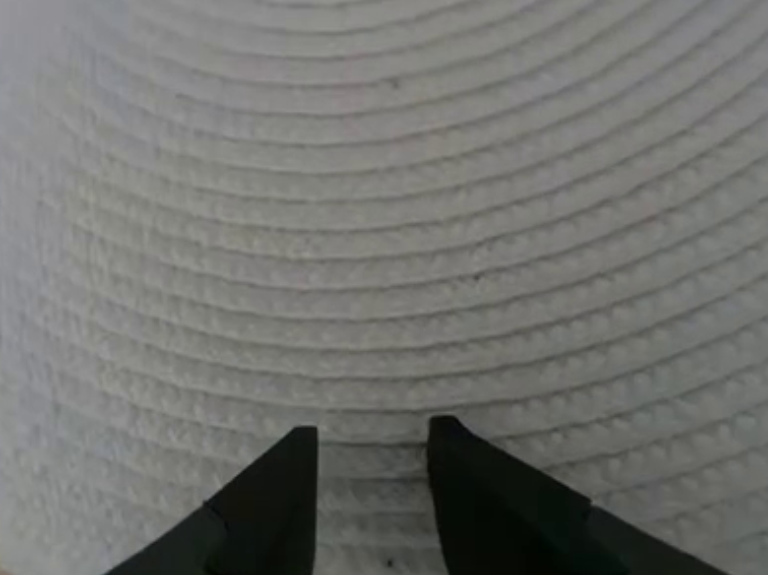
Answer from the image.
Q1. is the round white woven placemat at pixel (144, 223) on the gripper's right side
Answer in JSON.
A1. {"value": false}

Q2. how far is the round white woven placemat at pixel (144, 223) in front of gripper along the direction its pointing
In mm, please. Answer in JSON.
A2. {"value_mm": 24}

